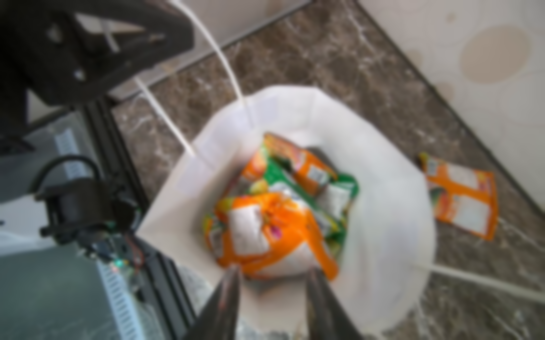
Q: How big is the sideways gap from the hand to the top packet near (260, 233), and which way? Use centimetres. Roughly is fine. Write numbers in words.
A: Left one centimetre
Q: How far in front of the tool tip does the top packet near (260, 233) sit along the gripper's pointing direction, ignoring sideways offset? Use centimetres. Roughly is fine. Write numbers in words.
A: Nine centimetres
